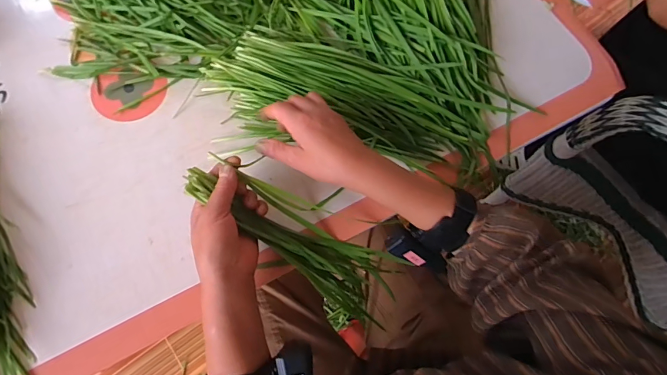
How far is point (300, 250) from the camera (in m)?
0.417
